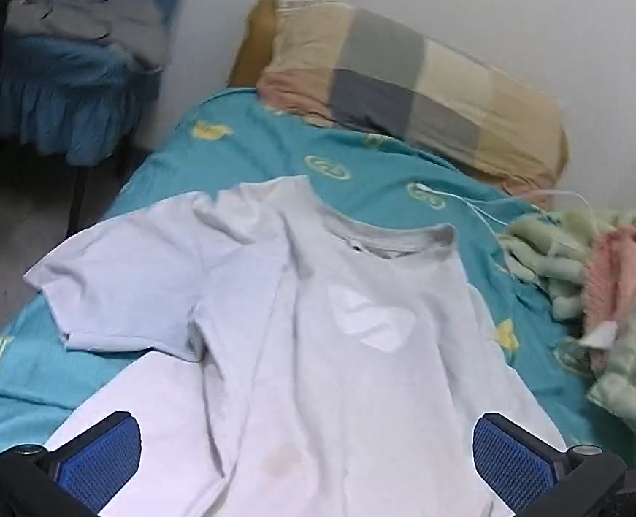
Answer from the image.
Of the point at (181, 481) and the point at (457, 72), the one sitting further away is the point at (457, 72).
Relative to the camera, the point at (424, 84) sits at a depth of one hundred nine centimetres.
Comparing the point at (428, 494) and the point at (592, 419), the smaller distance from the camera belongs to the point at (428, 494).
